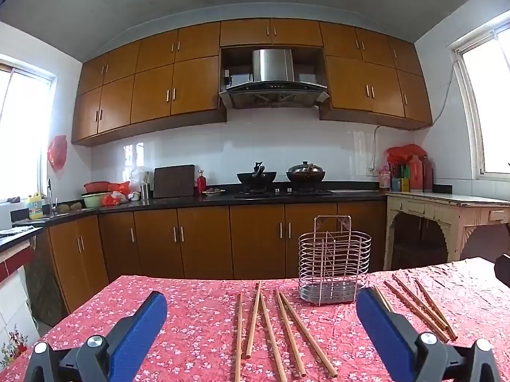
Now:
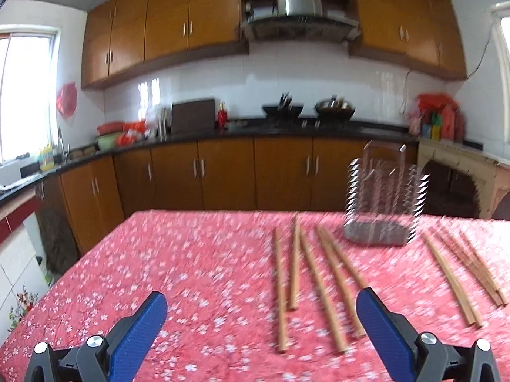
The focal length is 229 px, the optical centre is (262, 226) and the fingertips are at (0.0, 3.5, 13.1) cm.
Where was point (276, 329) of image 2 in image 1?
[233, 371]
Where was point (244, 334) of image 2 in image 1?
[208, 374]
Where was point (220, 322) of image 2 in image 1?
[190, 366]
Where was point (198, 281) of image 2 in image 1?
[174, 336]
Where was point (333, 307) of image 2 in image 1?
[281, 355]
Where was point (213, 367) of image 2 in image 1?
out of view
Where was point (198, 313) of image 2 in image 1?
[173, 359]
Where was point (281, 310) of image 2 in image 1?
[238, 357]
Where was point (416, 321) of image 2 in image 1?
[356, 362]
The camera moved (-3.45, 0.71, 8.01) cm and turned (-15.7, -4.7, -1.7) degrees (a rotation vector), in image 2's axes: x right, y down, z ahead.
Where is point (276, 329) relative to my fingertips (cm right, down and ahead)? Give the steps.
Same point in image 1: (233, 371)
Lens distortion: too large to triangulate
Depth by eye ≈ 22.2 cm
Right of the camera ≈ 1.5 cm
Down from the camera ≈ 10.8 cm
Offset = (right, down, depth) − fingertips = (1.5, 10.8, 22.2) − (0.0, 3.5, 13.1) = (1.5, 7.3, 9.1) cm
Would closing now pinch that exact spot? no
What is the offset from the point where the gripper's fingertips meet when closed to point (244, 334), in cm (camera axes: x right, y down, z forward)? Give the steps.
Same point in image 1: (208, 374)
Lens distortion: too large to triangulate
Depth by eye ≈ 21.6 cm
Right of the camera ≈ -1.8 cm
Down from the camera ≈ 11.2 cm
Offset = (right, down, depth) − fingertips = (-1.8, 11.2, 21.6) − (0.0, 3.5, 13.1) = (-1.8, 7.7, 8.5) cm
Would closing now pinch that exact spot? no
